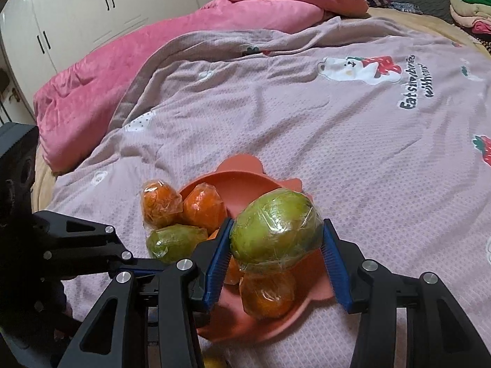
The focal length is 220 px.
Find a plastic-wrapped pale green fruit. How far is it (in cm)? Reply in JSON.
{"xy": [274, 233], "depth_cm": 9.2}
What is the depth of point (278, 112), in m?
0.26
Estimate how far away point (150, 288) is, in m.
0.06
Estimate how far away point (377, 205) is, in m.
0.17
